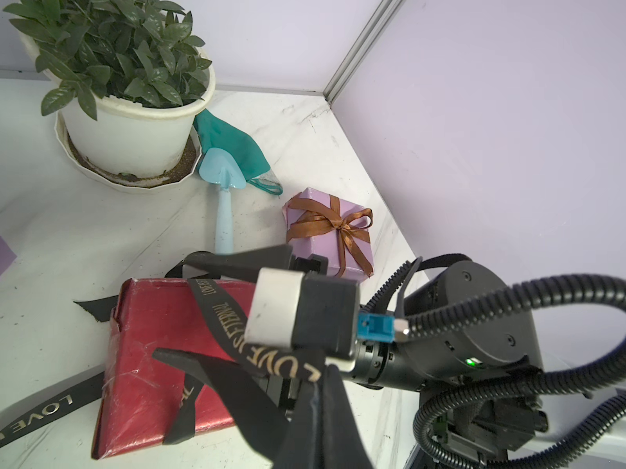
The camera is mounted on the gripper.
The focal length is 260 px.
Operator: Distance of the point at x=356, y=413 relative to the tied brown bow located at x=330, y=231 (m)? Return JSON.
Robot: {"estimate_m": 0.271}
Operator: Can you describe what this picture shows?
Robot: A robot arm with a black gripper is over a red box with a black ribbon on a white marbled table, near a potted plant, a light blue trowel and a small lilac gift box.
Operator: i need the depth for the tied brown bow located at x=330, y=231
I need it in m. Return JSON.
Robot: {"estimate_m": 0.427}
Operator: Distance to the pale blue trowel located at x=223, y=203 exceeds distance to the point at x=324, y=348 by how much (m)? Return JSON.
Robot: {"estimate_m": 0.304}
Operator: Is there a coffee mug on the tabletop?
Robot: No, there isn't one.
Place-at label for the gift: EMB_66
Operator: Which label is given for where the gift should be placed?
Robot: EMB_66
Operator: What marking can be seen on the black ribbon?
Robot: Gold lettering, including the word LOVE
